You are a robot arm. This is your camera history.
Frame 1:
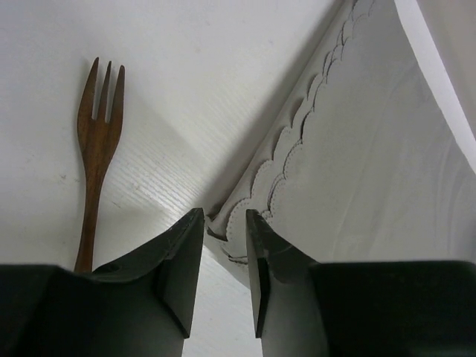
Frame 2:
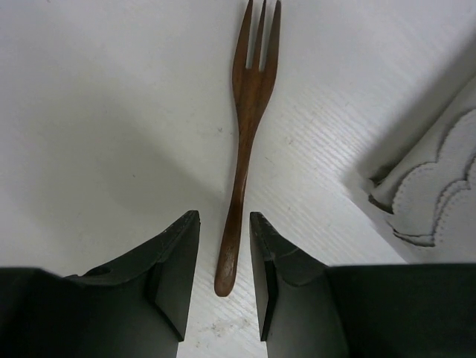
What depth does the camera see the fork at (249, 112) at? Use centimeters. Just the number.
15.5
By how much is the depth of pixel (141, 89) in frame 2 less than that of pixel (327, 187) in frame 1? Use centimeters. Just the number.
11.2
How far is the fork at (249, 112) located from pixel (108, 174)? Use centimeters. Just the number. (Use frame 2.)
8.5
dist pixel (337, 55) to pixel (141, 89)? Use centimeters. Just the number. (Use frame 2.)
10.7
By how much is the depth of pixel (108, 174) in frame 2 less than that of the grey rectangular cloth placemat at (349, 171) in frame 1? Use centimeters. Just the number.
12.8
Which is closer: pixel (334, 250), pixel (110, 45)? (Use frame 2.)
pixel (110, 45)
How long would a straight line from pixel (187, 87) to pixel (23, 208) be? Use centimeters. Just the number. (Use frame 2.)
11.5
